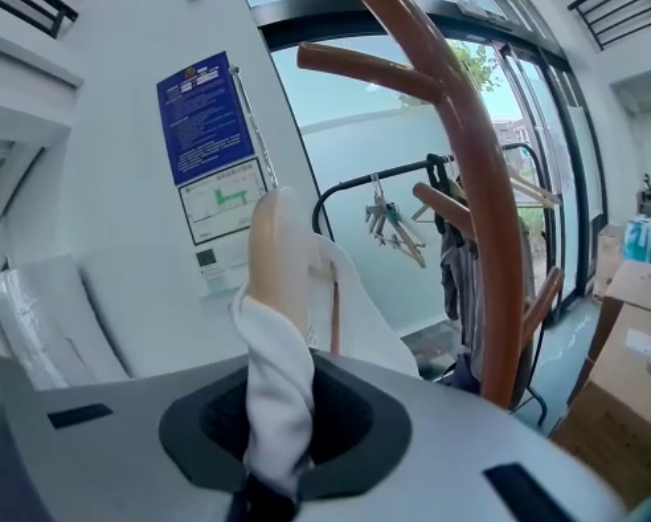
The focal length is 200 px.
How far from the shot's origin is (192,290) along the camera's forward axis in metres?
0.617

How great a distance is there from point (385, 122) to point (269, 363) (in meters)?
1.189

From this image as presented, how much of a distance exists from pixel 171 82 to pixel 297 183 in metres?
0.635

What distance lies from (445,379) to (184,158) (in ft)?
6.159

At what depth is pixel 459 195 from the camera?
1.893 ft

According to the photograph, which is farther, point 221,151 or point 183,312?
point 183,312

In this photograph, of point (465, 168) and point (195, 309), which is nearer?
point (465, 168)

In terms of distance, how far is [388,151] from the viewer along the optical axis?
3.101ft

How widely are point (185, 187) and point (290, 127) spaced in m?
0.397

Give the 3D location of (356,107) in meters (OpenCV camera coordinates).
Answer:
(0.188, -0.794, 0.892)

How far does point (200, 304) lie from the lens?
633 millimetres

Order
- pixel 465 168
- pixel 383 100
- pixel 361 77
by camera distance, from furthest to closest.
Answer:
pixel 383 100 > pixel 465 168 > pixel 361 77

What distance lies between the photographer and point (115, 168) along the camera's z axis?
18.79 inches

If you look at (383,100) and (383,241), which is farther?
(383,100)

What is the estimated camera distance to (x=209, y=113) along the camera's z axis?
1.606 ft

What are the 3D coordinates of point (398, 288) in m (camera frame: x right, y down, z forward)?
(0.387, 0.143, 1.044)

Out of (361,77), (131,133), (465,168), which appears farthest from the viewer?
(131,133)

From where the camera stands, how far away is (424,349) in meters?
1.413

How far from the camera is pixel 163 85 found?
1.417 ft

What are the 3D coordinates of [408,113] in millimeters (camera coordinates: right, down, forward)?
(482, -795, 922)

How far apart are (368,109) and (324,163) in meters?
0.405

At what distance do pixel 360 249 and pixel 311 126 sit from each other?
65.7 cm

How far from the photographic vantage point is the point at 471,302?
741mm
